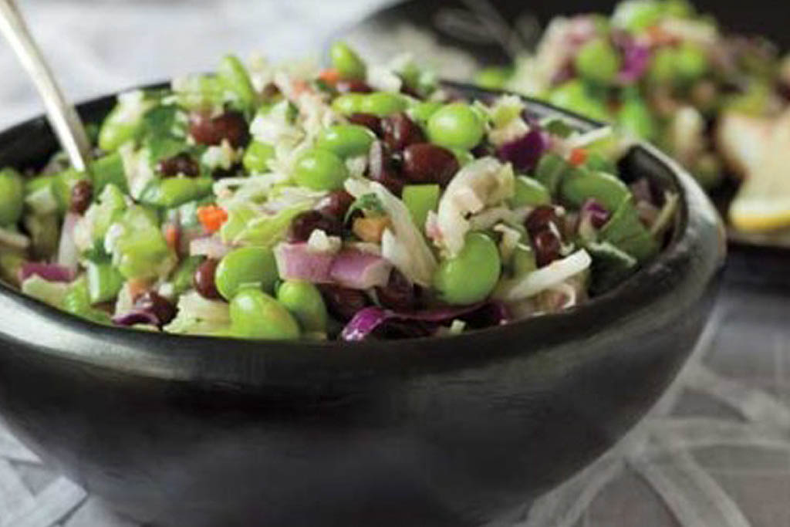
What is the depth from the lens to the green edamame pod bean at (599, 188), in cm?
73.9
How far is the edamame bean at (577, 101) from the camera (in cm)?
98.5
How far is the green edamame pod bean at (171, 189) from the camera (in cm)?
71.6
